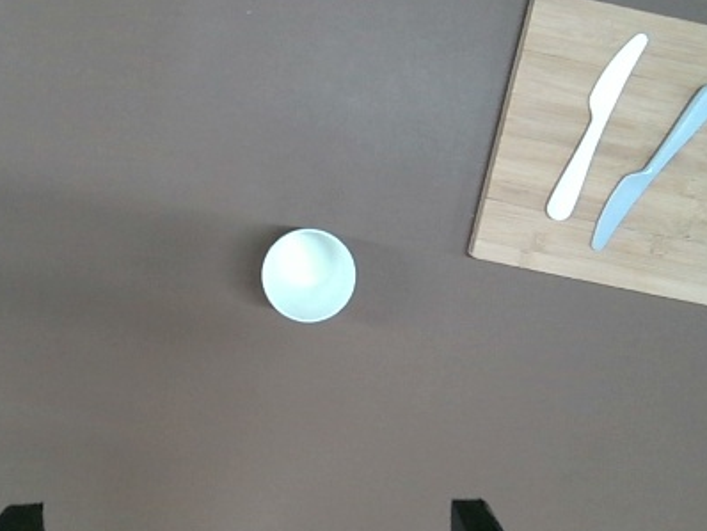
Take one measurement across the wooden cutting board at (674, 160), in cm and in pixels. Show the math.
Real size ≈ 24.1 cm
Edges: (646, 292), (704, 25)
Size in pixels = √((704 − 646)² + (292 − 25)²) = 273 px
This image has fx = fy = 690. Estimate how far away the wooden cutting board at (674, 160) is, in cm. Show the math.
Distance from the camera = focal length × real size / size in pixels = 690 × 24.1 / 273 = 60.9 cm
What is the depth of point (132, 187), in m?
0.627
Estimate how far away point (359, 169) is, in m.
0.625
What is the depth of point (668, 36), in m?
0.595
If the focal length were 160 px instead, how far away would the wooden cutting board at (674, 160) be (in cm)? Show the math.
Distance from the camera = focal length × real size / size in pixels = 160 × 24.1 / 273 = 14.1 cm
